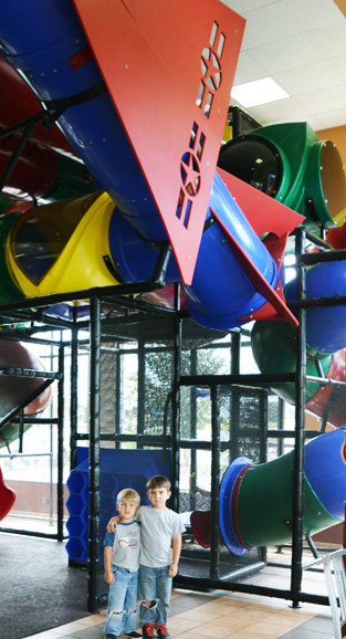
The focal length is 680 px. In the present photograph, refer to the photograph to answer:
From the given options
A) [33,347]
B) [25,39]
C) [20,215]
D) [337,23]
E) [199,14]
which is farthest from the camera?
[33,347]

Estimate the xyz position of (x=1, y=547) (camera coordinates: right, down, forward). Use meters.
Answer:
(-1.44, 1.92, 5.74)

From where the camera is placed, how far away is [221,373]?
4.61 m

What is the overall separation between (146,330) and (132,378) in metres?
0.35

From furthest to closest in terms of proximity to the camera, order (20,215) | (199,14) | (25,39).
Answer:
(20,215) > (199,14) > (25,39)

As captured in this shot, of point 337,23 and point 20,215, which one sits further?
point 337,23

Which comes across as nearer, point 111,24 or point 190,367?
point 111,24

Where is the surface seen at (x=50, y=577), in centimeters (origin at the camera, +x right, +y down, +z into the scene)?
(-84, 177, 467)

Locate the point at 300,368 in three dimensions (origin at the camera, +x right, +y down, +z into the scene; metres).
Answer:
(0.77, 0.30, 4.15)

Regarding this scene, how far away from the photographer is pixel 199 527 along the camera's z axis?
4.53 m

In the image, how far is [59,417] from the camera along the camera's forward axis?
6.12m

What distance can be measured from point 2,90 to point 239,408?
2522mm

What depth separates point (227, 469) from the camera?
14.8ft

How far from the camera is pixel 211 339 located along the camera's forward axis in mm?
4669

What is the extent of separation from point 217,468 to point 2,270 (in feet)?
6.17

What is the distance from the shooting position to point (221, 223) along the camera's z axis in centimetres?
313

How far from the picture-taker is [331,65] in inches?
240

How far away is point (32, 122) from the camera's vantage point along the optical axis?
247 centimetres

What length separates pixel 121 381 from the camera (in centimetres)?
435

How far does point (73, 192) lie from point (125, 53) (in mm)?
2196

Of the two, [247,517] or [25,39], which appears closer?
[25,39]

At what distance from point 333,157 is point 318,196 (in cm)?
30

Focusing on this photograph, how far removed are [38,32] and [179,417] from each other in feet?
9.51
